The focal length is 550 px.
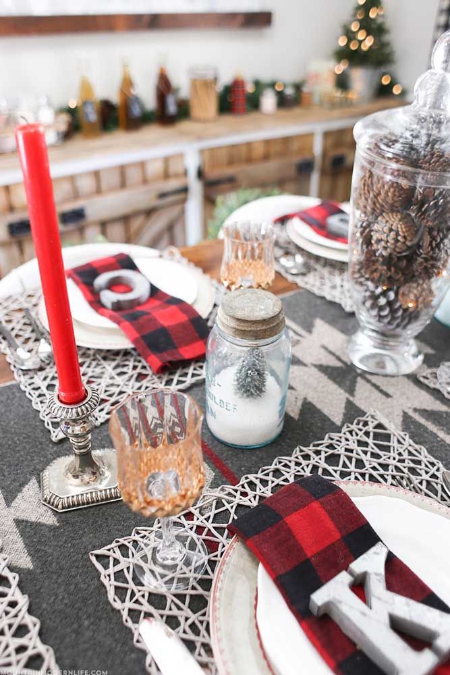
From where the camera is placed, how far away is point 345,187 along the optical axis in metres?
2.67

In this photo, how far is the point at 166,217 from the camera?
2127 millimetres

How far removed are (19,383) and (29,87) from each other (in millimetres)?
1585

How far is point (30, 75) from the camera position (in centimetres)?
193

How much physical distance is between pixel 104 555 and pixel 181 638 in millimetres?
110

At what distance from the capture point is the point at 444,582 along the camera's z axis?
47cm

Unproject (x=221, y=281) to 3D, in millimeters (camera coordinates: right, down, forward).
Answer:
(-6, -97, 966)

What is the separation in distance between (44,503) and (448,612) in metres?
0.39

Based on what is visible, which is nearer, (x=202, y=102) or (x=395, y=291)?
(x=395, y=291)

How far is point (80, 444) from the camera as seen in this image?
56cm

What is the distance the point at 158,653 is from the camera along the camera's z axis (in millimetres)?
432

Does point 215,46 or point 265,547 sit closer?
point 265,547

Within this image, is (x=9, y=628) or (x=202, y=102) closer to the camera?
(x=9, y=628)

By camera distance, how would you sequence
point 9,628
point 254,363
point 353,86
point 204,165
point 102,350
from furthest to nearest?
point 353,86 → point 204,165 → point 102,350 → point 254,363 → point 9,628

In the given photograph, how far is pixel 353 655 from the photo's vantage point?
0.40 metres

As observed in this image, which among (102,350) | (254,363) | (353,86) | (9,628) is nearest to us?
(9,628)

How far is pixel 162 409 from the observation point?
0.53 m

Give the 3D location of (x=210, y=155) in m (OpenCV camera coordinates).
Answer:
(-0.06, -0.69, 2.10)

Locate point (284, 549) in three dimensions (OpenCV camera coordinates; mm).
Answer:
(51, 180, 471)

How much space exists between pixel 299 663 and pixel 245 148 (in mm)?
2027

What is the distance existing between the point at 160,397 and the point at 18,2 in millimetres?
1819

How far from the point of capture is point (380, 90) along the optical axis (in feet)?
8.95

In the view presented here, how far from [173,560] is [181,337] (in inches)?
14.0
